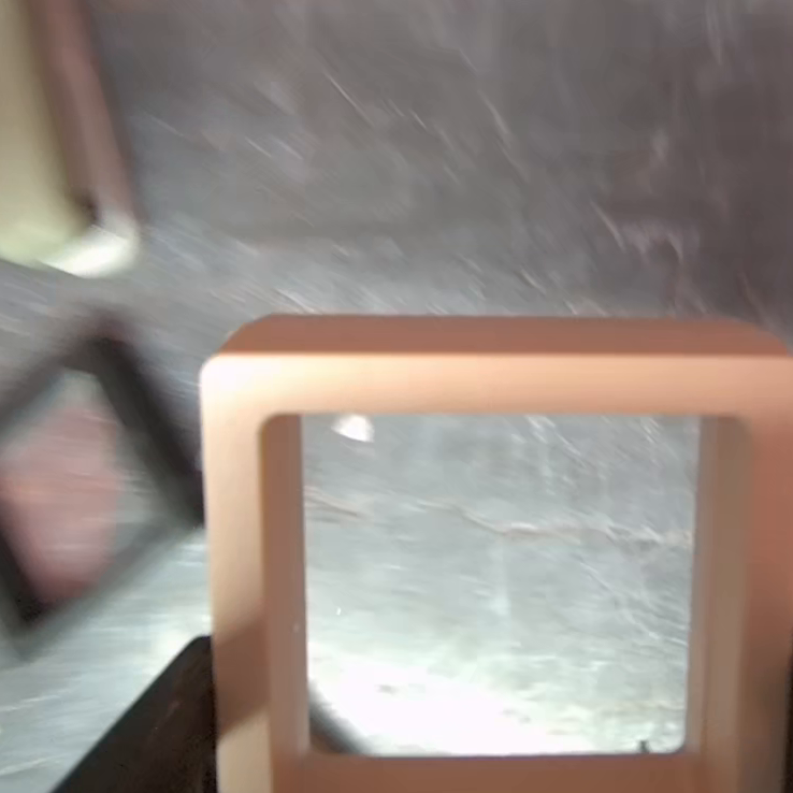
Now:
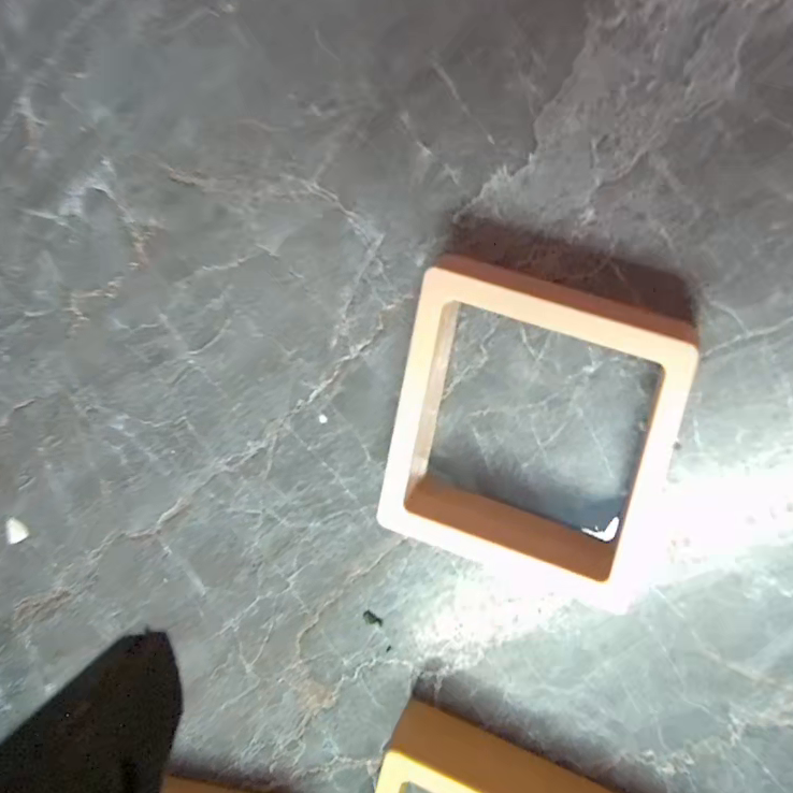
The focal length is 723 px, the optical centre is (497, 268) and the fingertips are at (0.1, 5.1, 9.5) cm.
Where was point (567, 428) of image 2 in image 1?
out of view
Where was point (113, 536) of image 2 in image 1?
[451, 504]
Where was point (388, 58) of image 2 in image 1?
out of view
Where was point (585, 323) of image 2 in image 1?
out of view
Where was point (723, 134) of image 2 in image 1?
out of view
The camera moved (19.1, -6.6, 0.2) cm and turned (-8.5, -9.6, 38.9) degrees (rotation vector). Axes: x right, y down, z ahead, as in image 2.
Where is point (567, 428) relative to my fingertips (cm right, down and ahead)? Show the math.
Match in image 1: out of view, so can't triangulate
Depth by eye ≈ 20.2 cm
Right of the camera ≈ 2.0 cm
Down from the camera ≈ 4.2 cm
From the fingertips = (right, down, depth) - fingertips = (2.0, 4.2, 20.2) - (0.1, 5.1, 9.5) = (1.9, -0.9, 10.7) cm
Between the fingers? no
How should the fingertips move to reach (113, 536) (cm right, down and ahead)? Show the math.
Match in image 1: (451, 504)
Lens distortion: small
Corrected for the turn = (451, 504) rotated by (8.5, 9.6, -38.9) degrees = (685, 339)
Shift in x = 685 - 113 = 572 px
Pixels from centre = 685 - 497 = 188 px
Depth = (focal length × move right - pixels from centre × move ahead) / shift = (723 × 19.1 - 188 × 0.2) / 572 = (13809.3 - 37.6) / 572 = 13771.7 / 572 = 24.1 cm
Right of the camera ≈ -12.8 cm
Down from the camera ≈ 8.4 cm
From the fingertips = (right, down, depth) - fingertips = (-12.8, 8.4, 24.1) - (0.1, 5.1, 9.5) = (-12.9, 3.3, 14.6) cm
Between the fingers? no
